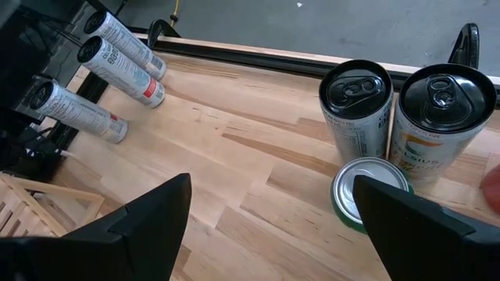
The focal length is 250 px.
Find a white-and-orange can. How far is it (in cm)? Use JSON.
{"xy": [438, 117], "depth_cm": 16.5}
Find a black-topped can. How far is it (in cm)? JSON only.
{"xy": [356, 101], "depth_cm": 19.3}
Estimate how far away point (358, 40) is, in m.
1.410
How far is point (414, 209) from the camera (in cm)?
7.3
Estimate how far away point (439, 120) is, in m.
0.165
